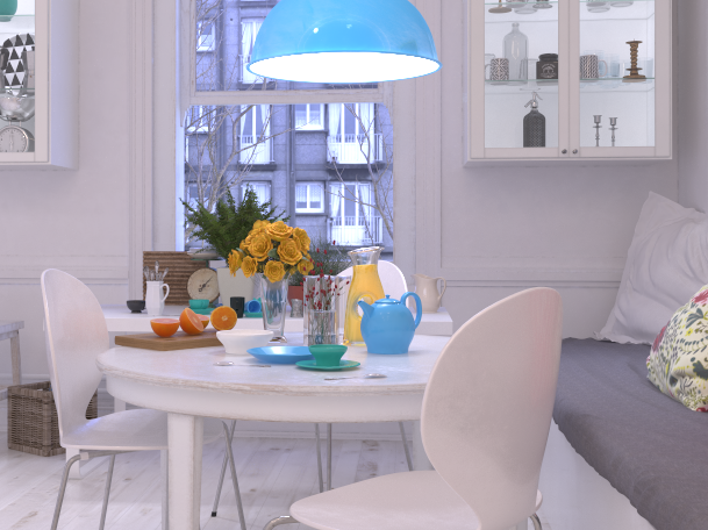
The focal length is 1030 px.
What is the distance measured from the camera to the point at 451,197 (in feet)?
15.5

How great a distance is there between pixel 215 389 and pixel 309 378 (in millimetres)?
201

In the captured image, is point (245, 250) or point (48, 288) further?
point (245, 250)

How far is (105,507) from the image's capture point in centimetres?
280

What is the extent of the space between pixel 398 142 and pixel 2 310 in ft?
6.69

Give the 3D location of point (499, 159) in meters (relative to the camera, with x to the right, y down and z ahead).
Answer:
(0.60, -0.44, 4.32)

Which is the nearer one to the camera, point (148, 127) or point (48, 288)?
point (48, 288)

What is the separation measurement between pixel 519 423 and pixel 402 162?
313cm

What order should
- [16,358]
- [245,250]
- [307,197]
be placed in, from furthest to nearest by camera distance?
[307,197], [16,358], [245,250]

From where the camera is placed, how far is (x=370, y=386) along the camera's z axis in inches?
81.6

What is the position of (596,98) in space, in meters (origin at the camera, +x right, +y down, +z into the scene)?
(0.99, -0.69, 4.28)

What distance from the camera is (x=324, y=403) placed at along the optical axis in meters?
2.09

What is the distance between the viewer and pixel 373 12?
2751mm

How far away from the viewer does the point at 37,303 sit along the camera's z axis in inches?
190

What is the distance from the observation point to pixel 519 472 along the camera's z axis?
5.70 ft

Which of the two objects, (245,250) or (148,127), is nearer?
(245,250)

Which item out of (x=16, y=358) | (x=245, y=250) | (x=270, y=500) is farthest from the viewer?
(x=16, y=358)

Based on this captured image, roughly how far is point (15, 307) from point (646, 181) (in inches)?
117

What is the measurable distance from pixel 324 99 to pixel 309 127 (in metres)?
3.24

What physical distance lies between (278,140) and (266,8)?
3230 mm

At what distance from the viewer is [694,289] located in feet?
13.4

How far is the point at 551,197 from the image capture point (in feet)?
15.4

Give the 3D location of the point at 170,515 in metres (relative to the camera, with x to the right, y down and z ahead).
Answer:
(-0.39, 0.54, 2.20)
